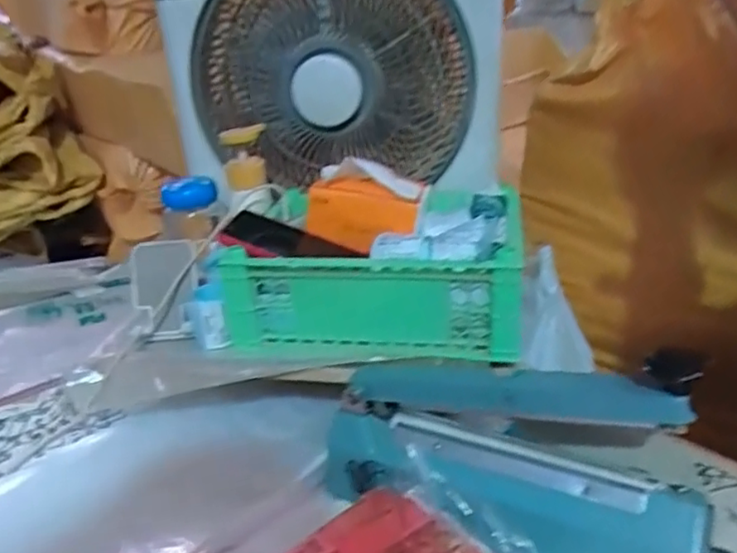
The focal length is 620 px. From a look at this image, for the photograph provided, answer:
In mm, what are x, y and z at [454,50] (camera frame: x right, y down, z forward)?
(105, -278, 769)

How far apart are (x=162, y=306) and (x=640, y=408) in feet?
1.492

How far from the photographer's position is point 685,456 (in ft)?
1.609

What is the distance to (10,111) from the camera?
1.374 meters

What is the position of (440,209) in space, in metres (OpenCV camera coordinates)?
(0.083, -0.077, 0.719)

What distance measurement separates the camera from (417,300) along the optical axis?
0.592m

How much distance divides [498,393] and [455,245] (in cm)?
16.6

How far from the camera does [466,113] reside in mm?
760

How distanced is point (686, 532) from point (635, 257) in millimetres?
536

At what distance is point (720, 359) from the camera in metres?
0.803

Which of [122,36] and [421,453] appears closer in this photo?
[421,453]

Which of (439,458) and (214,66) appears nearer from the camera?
(439,458)

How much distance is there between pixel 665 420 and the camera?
0.430 meters

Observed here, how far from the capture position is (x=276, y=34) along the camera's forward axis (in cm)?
75.6

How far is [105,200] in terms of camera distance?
1.520m

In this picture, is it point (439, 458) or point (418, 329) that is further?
point (418, 329)

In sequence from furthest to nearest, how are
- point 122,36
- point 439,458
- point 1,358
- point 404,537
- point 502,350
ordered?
1. point 122,36
2. point 1,358
3. point 502,350
4. point 439,458
5. point 404,537

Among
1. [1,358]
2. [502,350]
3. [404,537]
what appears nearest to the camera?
[404,537]

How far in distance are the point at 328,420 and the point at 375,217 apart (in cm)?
21.8

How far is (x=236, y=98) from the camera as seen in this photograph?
873mm

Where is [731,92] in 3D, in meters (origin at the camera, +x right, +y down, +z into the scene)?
(0.452, -0.229, 0.778)

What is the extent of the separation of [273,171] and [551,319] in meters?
0.388

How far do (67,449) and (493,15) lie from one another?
65.8 centimetres
